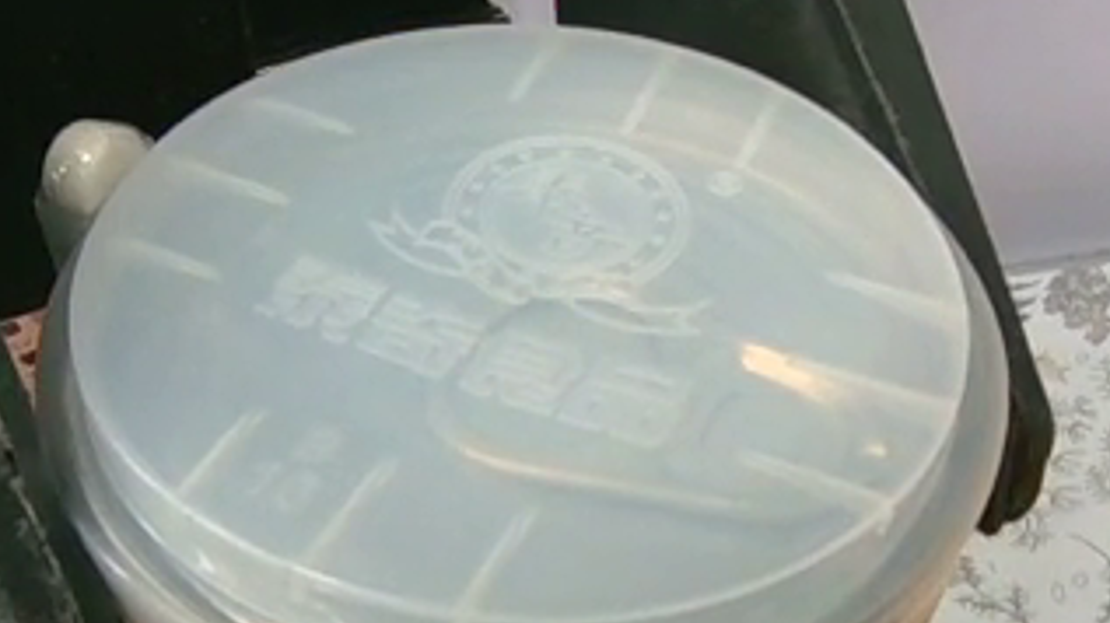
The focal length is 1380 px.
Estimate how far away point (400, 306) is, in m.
0.089
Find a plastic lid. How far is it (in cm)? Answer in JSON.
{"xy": [530, 397], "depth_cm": 8.4}
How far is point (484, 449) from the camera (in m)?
0.082
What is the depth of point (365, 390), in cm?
8.4
